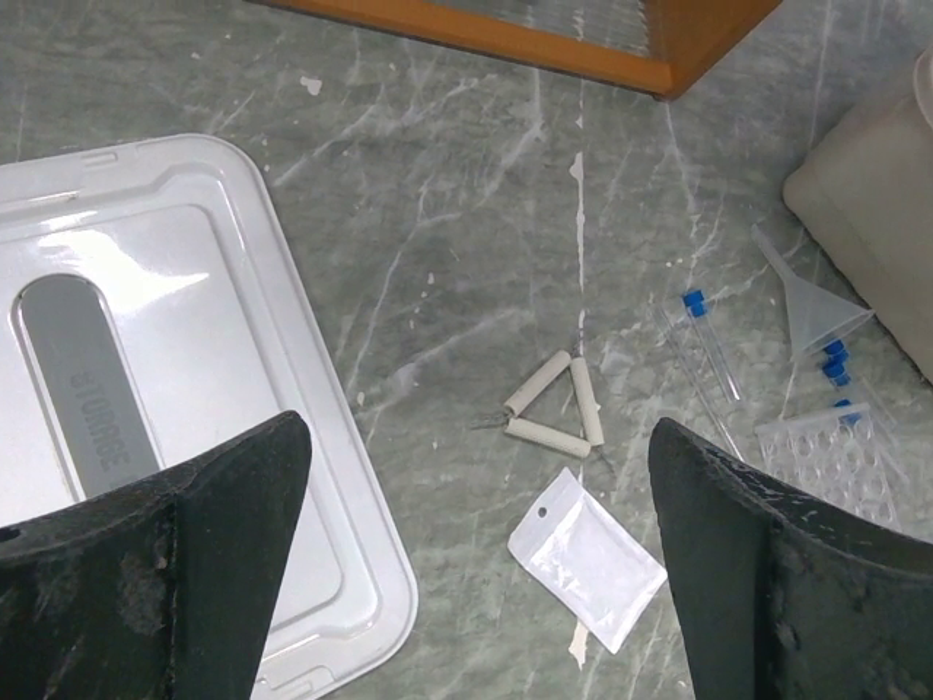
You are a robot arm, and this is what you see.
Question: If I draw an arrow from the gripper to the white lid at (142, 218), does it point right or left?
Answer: left

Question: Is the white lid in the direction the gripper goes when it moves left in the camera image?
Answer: yes

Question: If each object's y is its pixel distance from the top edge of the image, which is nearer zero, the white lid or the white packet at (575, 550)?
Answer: the white lid

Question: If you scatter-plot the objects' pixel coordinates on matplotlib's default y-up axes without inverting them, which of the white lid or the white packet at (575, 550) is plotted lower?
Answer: the white lid

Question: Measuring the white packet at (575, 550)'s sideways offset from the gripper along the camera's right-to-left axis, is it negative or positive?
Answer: negative

